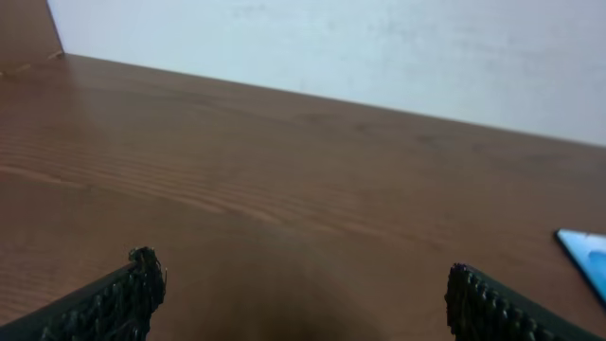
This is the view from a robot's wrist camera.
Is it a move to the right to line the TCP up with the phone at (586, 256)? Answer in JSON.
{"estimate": true}
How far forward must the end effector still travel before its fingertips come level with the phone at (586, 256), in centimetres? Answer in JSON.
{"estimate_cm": 19.4}
